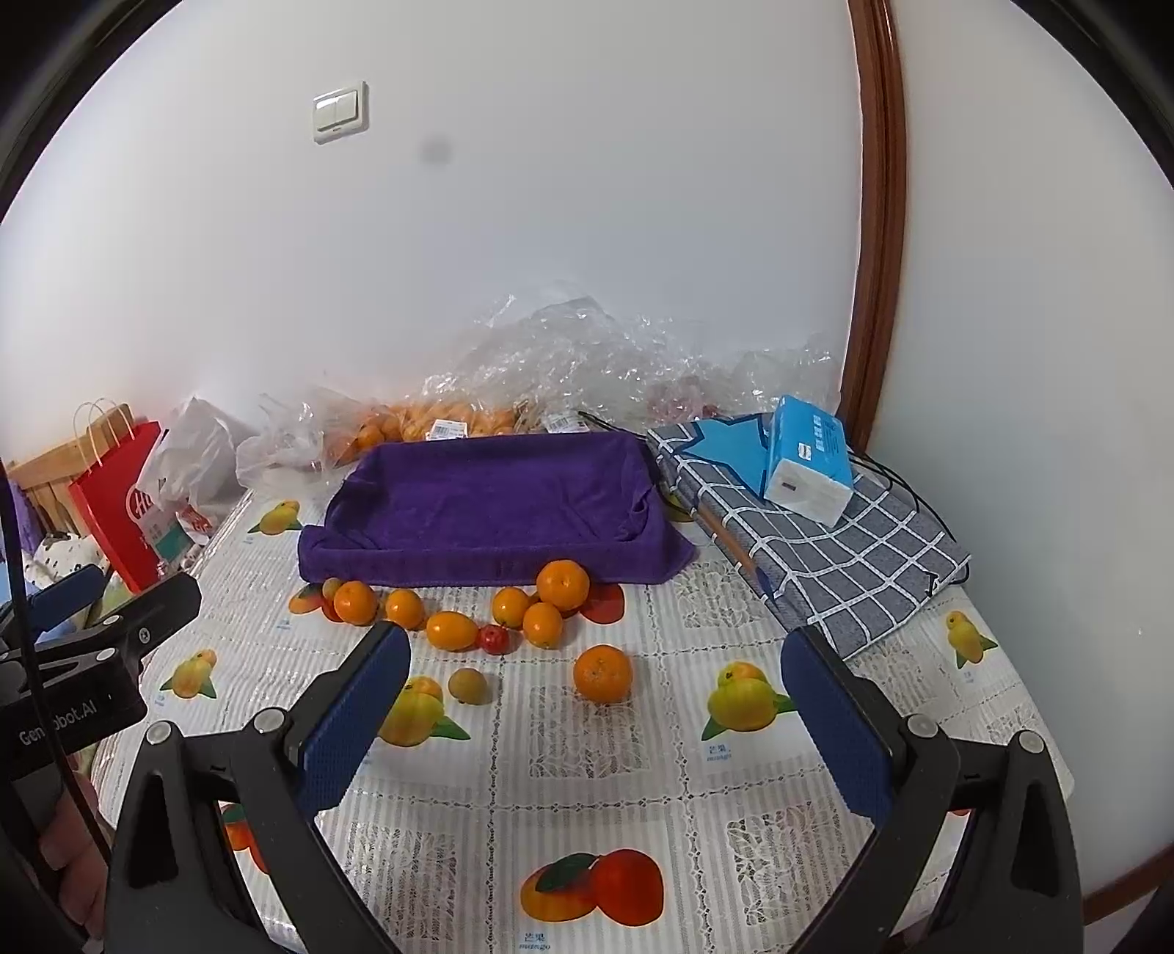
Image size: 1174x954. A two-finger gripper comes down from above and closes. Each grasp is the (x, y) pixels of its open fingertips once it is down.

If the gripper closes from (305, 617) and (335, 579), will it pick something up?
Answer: No

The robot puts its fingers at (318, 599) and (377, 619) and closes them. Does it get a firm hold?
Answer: Yes

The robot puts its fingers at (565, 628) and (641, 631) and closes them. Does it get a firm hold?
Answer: No

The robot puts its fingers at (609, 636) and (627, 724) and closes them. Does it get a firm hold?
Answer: Yes

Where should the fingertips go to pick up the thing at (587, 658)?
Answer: [[561, 679], [644, 679]]

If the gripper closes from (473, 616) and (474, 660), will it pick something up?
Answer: Yes

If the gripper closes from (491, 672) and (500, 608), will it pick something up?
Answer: No

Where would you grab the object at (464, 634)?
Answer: [[464, 661], [473, 615]]

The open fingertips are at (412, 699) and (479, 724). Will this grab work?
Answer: No

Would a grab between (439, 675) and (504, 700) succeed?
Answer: Yes

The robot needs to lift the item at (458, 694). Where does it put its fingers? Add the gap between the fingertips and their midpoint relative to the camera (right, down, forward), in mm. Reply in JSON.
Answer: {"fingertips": [[440, 702], [499, 677]], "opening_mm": 49, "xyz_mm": [-92, 140, 302]}

